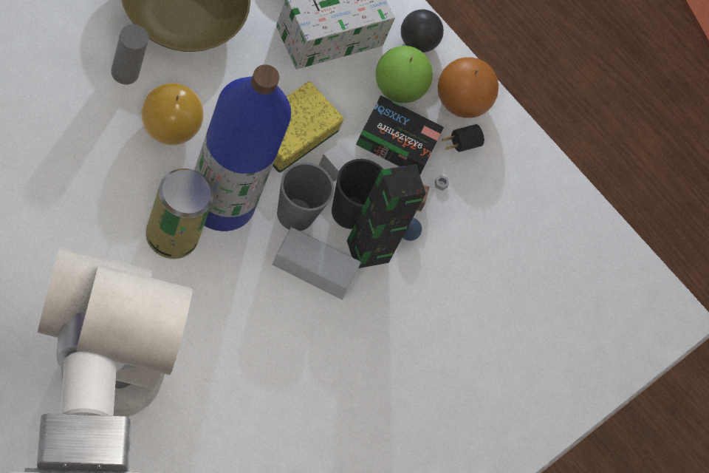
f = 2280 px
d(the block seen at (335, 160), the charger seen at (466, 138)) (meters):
0.2
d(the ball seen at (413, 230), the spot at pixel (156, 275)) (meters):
0.3
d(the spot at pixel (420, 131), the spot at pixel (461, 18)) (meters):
1.0
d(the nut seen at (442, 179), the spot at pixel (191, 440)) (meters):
0.5
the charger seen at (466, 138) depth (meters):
2.9
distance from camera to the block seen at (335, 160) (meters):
2.9
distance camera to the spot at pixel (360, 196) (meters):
2.9
